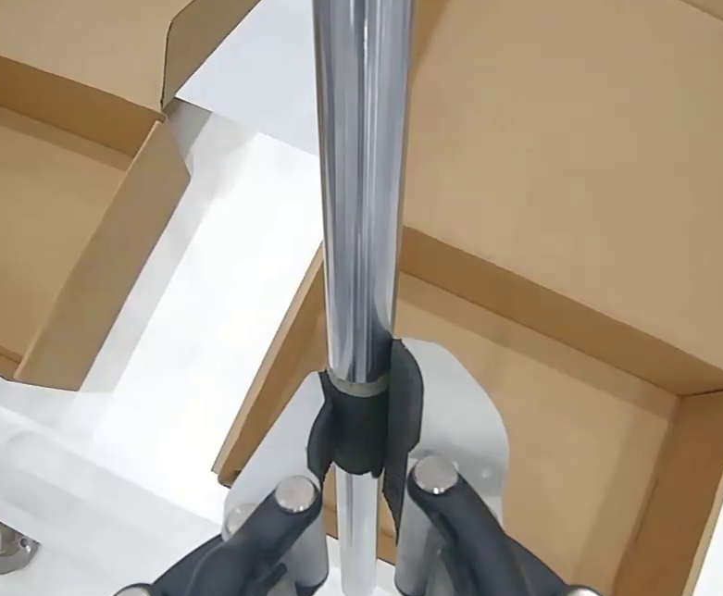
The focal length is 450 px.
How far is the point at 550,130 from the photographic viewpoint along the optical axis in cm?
32.2

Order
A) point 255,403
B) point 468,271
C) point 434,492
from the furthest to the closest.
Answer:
point 468,271
point 255,403
point 434,492

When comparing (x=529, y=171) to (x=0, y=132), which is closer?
(x=529, y=171)

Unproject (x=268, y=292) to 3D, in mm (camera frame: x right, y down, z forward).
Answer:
(-82, -3, 389)

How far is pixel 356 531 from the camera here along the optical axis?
0.471 ft

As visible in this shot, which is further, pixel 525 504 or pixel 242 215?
pixel 242 215

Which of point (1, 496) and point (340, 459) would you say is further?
point (1, 496)

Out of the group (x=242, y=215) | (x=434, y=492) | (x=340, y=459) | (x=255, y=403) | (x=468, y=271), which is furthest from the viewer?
(x=242, y=215)

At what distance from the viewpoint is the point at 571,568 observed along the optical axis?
1.044 ft

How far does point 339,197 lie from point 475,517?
0.067 metres

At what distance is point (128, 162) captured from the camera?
1.387 ft

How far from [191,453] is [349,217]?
32.7cm

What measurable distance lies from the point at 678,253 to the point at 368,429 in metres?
0.303

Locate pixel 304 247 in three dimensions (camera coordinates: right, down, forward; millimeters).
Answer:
(-52, -43, 401)

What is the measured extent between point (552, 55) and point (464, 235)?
0.481 ft

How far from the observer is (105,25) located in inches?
15.67

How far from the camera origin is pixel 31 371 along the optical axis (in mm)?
302

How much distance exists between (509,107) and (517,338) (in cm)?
18.0

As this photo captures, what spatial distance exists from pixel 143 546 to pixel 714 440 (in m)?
0.443

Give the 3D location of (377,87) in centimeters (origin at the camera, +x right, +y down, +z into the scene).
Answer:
(0.3, -3.7, 8.2)

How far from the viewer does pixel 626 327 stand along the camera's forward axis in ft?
1.011

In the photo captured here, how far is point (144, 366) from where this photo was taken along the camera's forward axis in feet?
1.220

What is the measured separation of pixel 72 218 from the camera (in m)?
0.407
